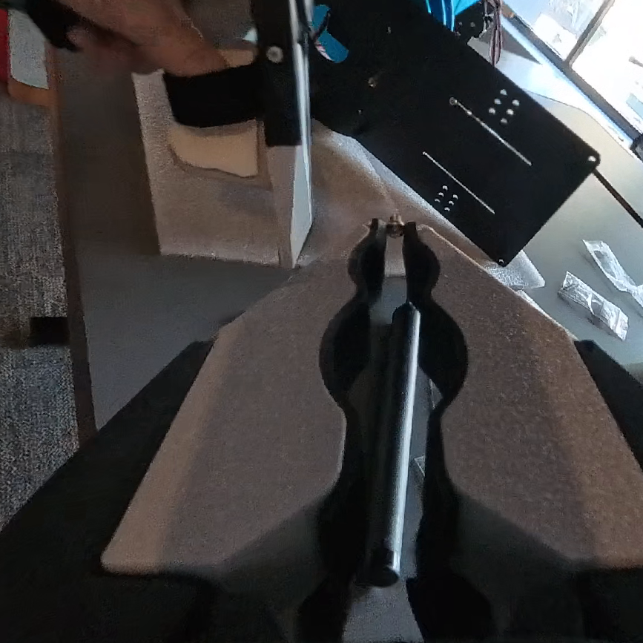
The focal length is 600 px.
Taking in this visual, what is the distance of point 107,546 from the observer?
0.072 metres

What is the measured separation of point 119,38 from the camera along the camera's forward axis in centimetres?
25.5

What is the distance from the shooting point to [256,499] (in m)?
0.074

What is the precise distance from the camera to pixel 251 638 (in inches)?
2.41

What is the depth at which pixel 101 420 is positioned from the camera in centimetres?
24.5

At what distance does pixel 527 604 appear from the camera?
59mm

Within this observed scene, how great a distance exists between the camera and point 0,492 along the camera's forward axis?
4.145ft

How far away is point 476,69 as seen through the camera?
0.346 metres
